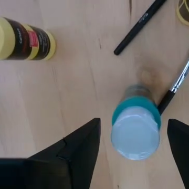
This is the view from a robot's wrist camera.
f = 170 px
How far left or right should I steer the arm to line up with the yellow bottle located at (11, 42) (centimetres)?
9.0 to the left
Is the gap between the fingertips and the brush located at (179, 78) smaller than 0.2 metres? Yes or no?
yes
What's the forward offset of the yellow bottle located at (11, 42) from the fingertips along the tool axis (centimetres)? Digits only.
3.4
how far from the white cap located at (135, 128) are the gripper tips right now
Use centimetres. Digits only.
1.9
